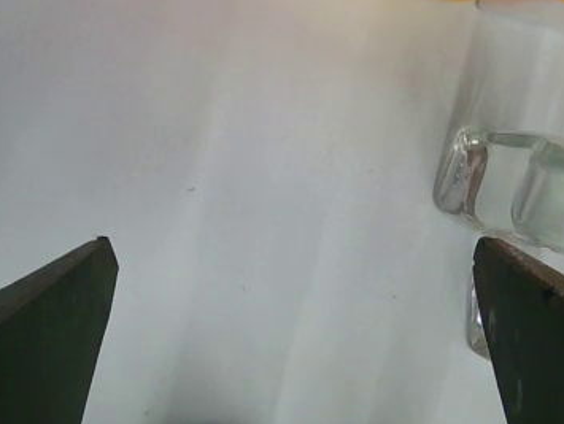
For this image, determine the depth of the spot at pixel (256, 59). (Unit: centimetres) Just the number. 28.4
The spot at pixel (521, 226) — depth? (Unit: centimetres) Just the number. 32.1
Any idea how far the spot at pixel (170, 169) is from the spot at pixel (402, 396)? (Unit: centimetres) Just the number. 19.8
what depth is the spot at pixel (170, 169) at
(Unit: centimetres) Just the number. 27.2
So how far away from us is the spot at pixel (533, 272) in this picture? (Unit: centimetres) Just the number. 11.6
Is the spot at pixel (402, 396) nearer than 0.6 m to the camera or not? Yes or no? Yes
